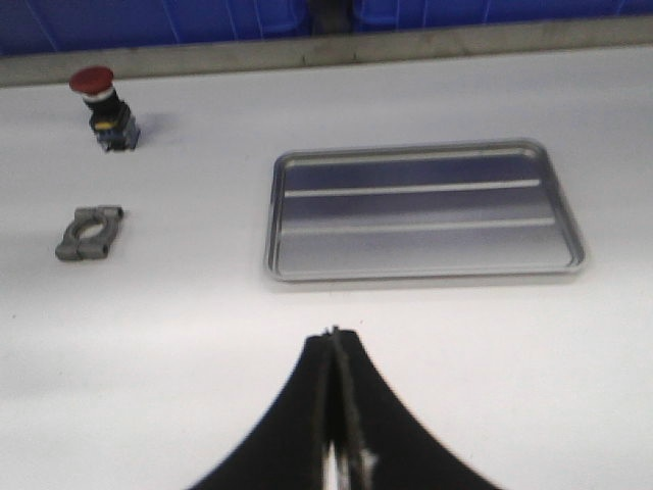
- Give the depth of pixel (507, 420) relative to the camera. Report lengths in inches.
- 11.9 in
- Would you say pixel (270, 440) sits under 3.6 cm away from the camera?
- nope
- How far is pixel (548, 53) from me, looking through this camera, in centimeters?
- 54.6 cm
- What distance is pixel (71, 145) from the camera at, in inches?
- 20.0 in
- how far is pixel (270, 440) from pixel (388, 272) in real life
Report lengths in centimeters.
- 30.7 cm
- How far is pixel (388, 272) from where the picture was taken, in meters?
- 0.375 m
